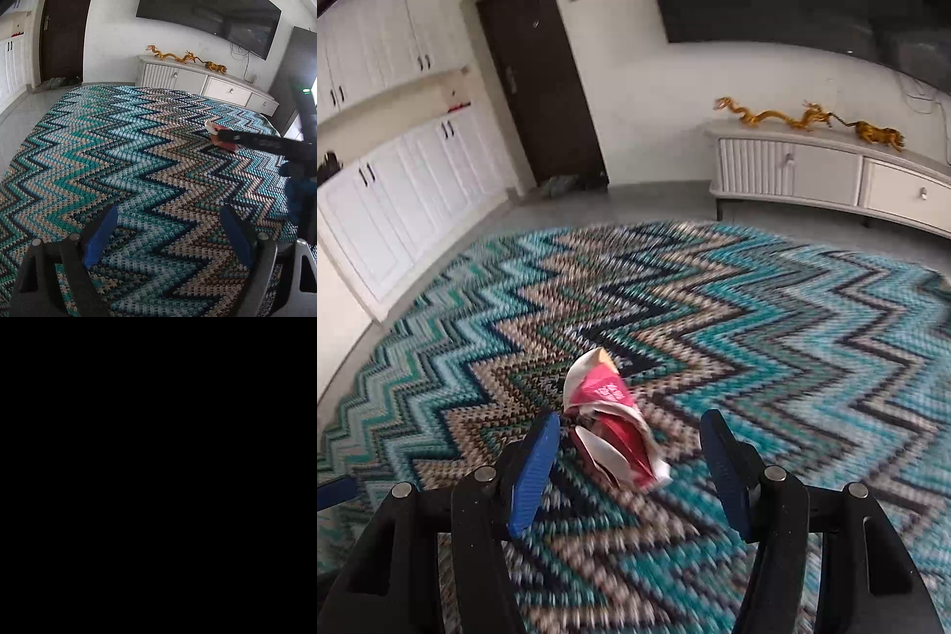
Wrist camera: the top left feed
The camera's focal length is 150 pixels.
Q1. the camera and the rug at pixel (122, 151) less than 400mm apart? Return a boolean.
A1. True

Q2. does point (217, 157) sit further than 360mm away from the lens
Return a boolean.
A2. False

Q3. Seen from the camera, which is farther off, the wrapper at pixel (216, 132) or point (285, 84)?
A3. Point (285, 84)

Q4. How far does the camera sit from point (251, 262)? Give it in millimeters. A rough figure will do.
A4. Roughly 48mm

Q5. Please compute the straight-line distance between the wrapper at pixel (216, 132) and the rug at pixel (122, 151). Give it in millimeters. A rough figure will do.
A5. Roughly 144mm

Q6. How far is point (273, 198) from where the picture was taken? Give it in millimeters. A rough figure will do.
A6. Roughly 171mm

